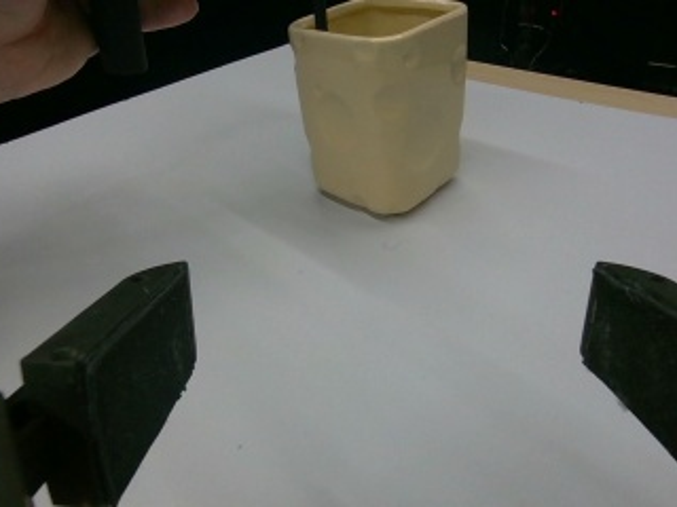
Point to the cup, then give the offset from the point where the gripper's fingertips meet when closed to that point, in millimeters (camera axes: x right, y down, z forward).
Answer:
(381,100), offset (11, -86, 126)

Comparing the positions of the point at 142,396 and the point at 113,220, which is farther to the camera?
the point at 113,220

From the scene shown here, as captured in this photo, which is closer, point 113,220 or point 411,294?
point 411,294

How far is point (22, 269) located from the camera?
0.970ft

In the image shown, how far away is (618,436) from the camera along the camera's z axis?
6.54 inches

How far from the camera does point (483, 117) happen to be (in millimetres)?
390

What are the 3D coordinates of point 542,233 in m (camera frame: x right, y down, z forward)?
(0.118, -0.012, 0.262)

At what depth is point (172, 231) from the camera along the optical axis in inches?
12.18

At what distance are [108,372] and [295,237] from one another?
225 millimetres

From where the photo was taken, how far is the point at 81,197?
36.1 cm

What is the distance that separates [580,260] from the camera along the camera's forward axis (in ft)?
0.787

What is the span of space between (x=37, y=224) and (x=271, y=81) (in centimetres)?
29.2

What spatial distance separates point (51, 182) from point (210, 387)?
282mm

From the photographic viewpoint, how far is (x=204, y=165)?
0.379m

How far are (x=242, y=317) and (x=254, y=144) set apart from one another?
20.6 centimetres

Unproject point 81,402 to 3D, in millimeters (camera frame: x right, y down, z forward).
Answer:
(-33, 19, 59)

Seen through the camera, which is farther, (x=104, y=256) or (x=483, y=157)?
(x=483, y=157)

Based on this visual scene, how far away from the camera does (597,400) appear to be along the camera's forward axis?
0.585 feet
